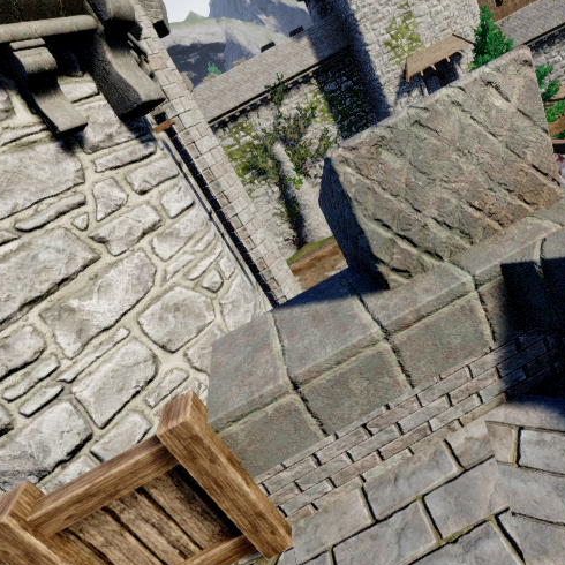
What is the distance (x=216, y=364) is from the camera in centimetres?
274

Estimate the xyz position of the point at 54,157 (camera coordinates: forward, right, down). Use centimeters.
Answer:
(404, -244, -136)

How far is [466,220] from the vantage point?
227cm

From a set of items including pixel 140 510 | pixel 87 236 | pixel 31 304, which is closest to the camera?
pixel 140 510

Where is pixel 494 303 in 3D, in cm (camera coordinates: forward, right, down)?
(220, 130, 13)

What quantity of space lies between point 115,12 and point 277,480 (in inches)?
194

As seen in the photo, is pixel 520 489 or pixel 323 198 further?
pixel 323 198

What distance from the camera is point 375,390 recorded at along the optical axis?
232 cm

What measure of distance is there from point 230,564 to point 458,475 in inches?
62.7

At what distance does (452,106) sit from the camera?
6.56 feet

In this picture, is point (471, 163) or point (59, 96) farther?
point (59, 96)

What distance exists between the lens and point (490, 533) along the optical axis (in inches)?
78.6

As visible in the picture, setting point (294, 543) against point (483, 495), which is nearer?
point (483, 495)

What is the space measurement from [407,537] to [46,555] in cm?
203

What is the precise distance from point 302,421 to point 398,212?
141cm

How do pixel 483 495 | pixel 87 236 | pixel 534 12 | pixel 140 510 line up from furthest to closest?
pixel 534 12 → pixel 87 236 → pixel 140 510 → pixel 483 495

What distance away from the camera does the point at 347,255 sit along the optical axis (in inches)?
127

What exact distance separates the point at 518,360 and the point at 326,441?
1373 mm

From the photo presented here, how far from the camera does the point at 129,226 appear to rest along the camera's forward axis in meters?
4.57

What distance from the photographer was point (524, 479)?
2102 mm

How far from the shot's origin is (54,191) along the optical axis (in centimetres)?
403

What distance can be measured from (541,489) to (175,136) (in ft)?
21.5

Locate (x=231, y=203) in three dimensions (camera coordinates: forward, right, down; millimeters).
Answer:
(6835, -929, -1491)
